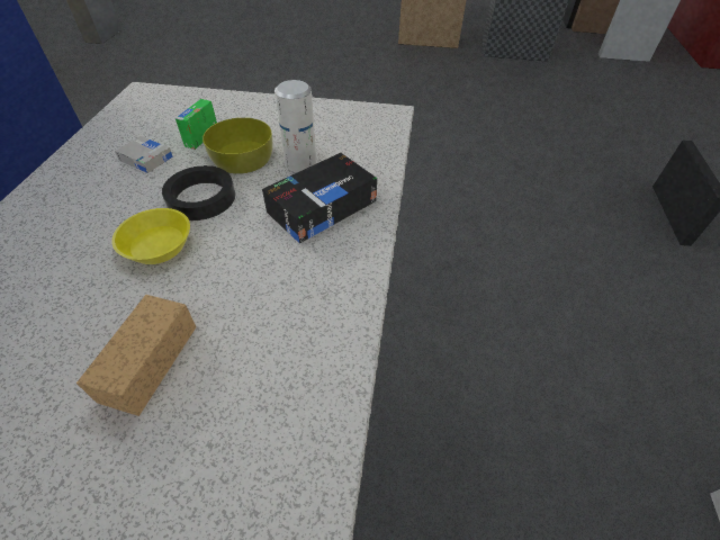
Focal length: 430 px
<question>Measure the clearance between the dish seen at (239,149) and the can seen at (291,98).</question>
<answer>0.9 inches</answer>
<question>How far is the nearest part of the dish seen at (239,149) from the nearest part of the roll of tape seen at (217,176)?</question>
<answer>0.5 inches</answer>
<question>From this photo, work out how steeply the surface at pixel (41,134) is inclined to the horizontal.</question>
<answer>90°</answer>
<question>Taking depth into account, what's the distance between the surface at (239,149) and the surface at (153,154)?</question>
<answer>5.4 inches</answer>
